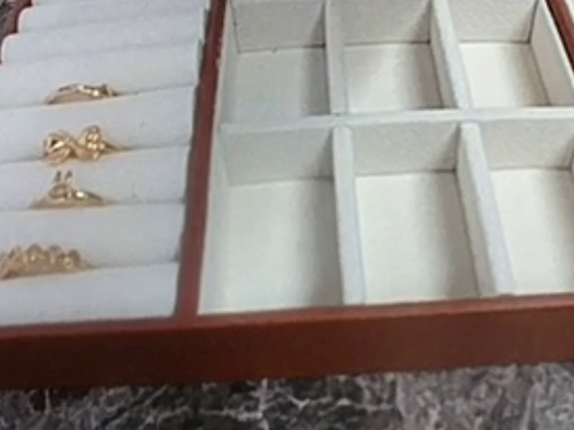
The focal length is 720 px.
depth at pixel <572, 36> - 16.9 cm
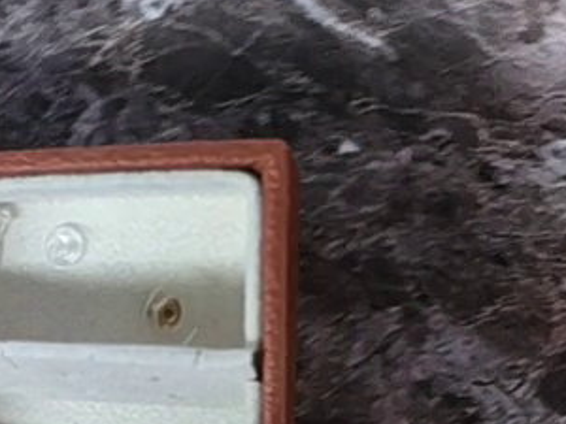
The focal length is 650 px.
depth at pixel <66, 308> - 9.4 cm
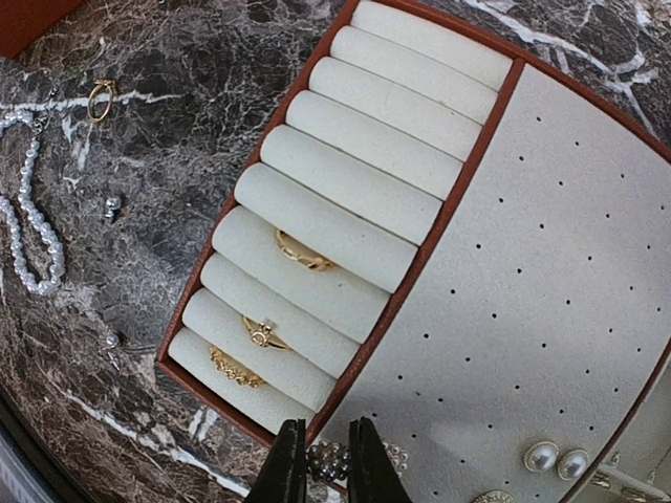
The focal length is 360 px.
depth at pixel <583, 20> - 10.2 cm
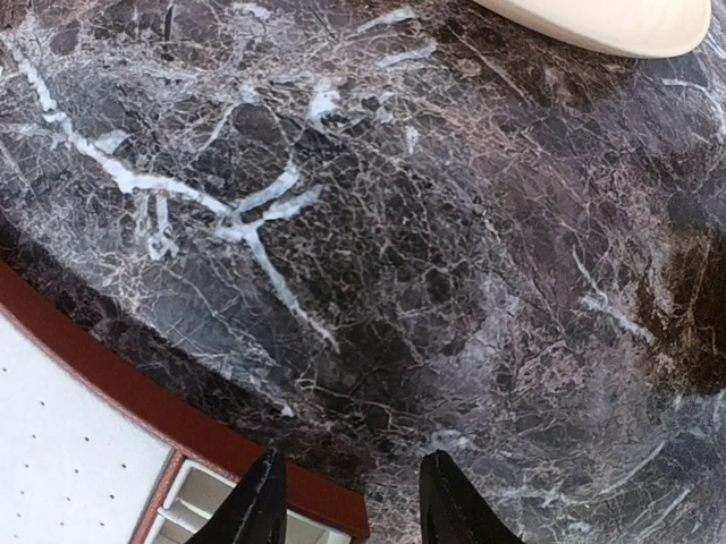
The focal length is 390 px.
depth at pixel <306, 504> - 9.7 cm
